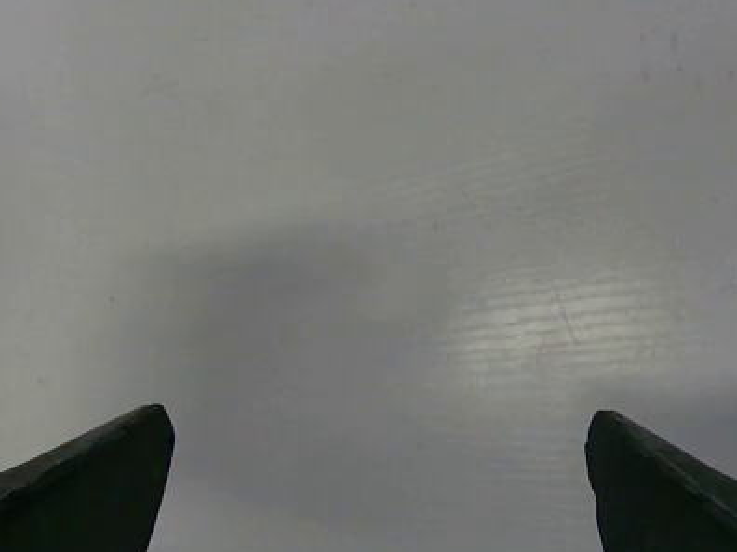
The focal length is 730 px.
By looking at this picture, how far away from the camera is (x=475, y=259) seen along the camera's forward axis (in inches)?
11.13

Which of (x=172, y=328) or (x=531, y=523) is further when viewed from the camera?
(x=172, y=328)

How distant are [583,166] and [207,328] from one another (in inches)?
7.52

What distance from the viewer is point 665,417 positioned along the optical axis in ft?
0.796

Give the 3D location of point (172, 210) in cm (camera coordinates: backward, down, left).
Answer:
(-37.1, -3.2, 9.7)

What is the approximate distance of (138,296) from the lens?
0.381m

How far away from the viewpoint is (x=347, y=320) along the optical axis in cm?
31.2

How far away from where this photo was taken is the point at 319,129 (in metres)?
0.325

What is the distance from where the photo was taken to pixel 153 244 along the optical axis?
1.236 feet

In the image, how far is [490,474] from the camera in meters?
0.274

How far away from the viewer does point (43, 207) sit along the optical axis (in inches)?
16.77

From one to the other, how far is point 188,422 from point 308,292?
0.096 m

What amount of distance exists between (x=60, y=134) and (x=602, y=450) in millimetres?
375

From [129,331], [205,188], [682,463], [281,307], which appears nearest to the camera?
[682,463]

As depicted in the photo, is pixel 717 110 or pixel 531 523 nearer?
pixel 717 110

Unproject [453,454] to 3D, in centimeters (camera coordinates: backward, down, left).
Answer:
(-28.3, 7.1, -3.3)

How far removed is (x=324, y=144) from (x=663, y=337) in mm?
163

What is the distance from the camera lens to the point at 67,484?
110mm

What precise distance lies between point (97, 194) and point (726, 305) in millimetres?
316

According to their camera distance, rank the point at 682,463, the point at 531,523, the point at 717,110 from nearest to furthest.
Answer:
the point at 682,463
the point at 717,110
the point at 531,523

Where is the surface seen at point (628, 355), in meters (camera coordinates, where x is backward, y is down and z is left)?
(-0.250, 0.028, -0.091)

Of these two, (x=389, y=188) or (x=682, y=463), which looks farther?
(x=389, y=188)

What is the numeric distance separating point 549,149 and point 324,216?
10.2 centimetres
